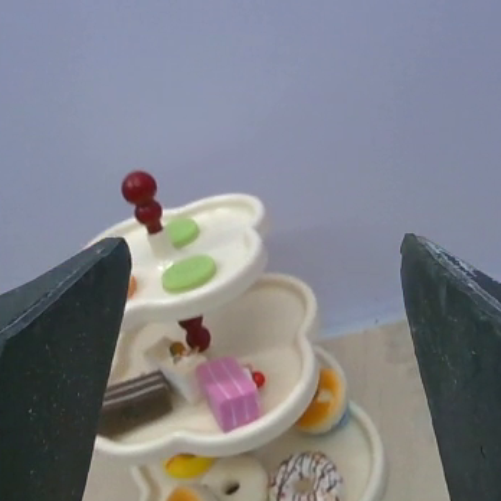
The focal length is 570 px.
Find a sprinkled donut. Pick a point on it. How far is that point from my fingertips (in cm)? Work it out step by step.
Where the fingertips would meet: pixel (260, 249), depth: about 14.9 cm
Sprinkled donut: pixel (307, 483), depth: about 50.5 cm
Ahead = object depth - fingertip depth = 50.5 - 14.9 = 35.6 cm
Right of the fingertips: about 3.8 cm
Down from the fingertips: about 25.3 cm
Total distance = sqrt(ahead^2 + right^2 + down^2) = sqrt(35.6^2 + 3.8^2 + 25.3^2) = 43.8 cm
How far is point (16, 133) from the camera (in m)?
0.61
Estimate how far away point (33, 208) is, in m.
0.65
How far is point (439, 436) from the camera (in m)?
0.12
